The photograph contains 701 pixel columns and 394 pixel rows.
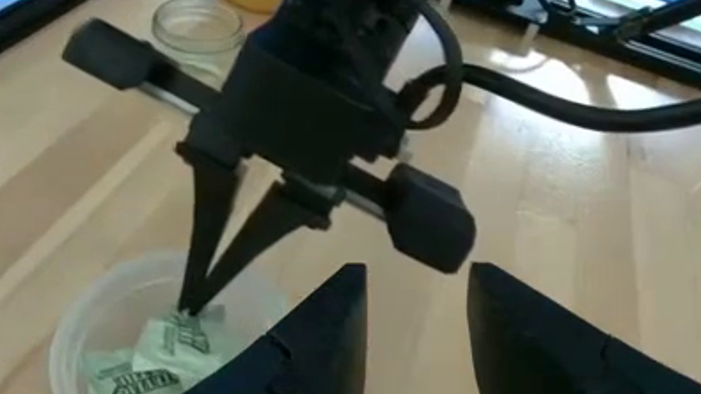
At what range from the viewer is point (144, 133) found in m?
0.425

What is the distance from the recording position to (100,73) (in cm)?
22.7

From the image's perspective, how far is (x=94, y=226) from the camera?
1.176ft

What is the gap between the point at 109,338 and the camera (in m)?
0.272

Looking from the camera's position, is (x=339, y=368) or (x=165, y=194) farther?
(x=165, y=194)

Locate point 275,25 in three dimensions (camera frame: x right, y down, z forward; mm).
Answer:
(-27, -61, 203)

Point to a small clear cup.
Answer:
[199, 23]

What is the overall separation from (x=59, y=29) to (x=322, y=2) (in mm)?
383

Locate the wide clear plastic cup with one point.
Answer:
(82, 346)

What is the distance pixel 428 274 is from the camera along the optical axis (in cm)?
39.0

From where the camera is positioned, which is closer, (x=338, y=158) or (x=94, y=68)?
(x=338, y=158)

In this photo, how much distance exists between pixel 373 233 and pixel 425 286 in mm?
53

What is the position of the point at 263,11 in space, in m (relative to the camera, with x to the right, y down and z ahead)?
(-0.088, -0.188, 0.579)

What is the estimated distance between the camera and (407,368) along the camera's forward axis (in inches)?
13.27

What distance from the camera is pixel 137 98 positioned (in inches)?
17.73

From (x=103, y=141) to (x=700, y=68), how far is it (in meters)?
0.648

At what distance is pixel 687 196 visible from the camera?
1.705 feet

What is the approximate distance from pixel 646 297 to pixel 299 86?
343 millimetres

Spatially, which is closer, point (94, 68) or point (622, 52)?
point (94, 68)
